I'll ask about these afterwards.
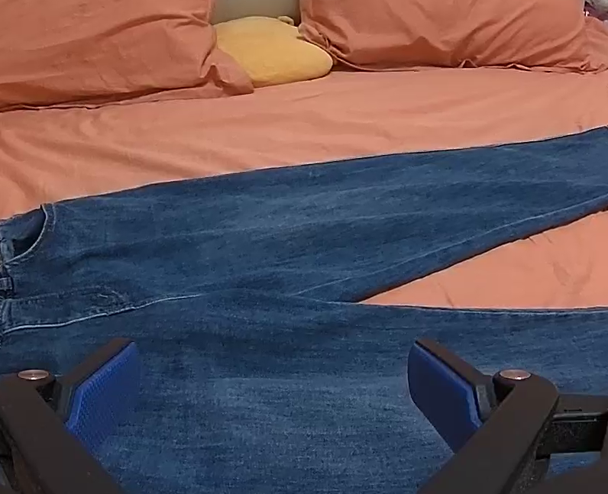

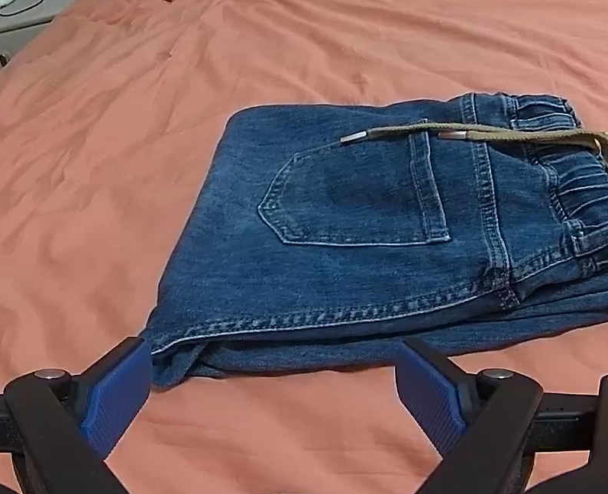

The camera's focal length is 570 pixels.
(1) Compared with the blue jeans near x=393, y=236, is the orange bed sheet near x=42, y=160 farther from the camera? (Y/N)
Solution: Y
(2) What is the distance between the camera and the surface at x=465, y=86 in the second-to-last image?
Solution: Along the camera's viewing axis, the surface at x=465, y=86 in the second-to-last image is 38.6 inches out.
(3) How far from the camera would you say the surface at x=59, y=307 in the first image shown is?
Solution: The surface at x=59, y=307 in the first image shown appears at a camera distance of 20.0 inches.
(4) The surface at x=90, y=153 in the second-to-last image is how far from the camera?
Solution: Judging by eye, the surface at x=90, y=153 in the second-to-last image is 31.5 inches from the camera.
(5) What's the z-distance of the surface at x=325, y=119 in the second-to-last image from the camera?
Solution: The camera is separated from the surface at x=325, y=119 in the second-to-last image by 34.2 inches.
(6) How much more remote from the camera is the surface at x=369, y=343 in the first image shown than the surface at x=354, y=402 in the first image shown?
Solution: The surface at x=369, y=343 in the first image shown is farther from the camera than the surface at x=354, y=402 in the first image shown by 2.8 inches.
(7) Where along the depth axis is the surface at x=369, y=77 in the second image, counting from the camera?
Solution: The range from the camera to the surface at x=369, y=77 in the second image is 24.8 inches.
